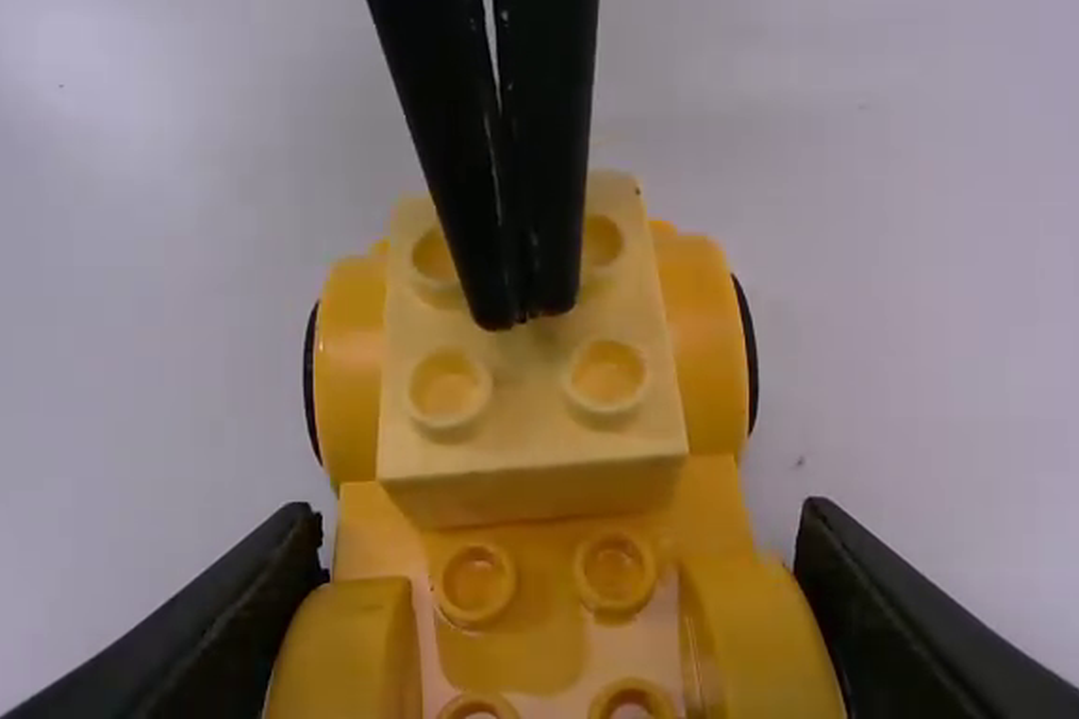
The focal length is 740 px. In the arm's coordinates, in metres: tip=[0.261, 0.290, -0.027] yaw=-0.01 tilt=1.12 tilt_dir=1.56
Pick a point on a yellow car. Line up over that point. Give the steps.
Yellow car: pixel (719, 521)
Spot straight below the gripper: (564, 546)
Error right in the picture: about 0.019 m
Error up in the picture: about -0.001 m
Picture right, in the arm's axes = (cos(yaw), sin(yaw)) = (cos(-0.01), sin(-0.01)) = (1.000, -0.010)
Picture up, in the arm's axes = (-sin(yaw), cos(yaw)) = (0.010, 1.000)
Move = error right * picture right + error up * picture up = 0.019 * (1.000, -0.010) + (-0.001) * (0.010, 1.000) = (0.019, -0.001) m
New position = tip + move = (0.261, 0.290) + (0.019, -0.001) = (0.280, 0.289) m
Length of the move = sqrt(0.019^2 + (-0.001)^2) = 0.019 m
Lined up before the move (within 0.02 m)? 0.019 < 0.02, so yes
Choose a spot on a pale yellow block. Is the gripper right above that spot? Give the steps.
Pale yellow block: pixel (521, 434)
Spot straight below the gripper: (564, 546)
Error right in the picture: about -0.004 m
Error up in the picture: about 0.002 m
Picture right, in the arm's axes = (cos(yaw), sin(yaw)) = (cos(-0.01), sin(-0.01)) = (1.000, -0.010)
Picture up, in the arm's axes = (-sin(yaw), cos(yaw)) = (0.010, 1.000)
Move = error right * picture right + error up * picture up = -0.004 * (1.000, -0.010) + 0.002 * (0.010, 1.000) = (-0.004, 0.002) m
New position = tip + move = (0.261, 0.290) + (-0.004, 0.002) = (0.257, 0.292) m
Length of the move = sqrt((-0.004)^2 + 0.002^2) = 0.004 m
Lined up (within 0.02 m)? 0.004 < 0.02, so yes
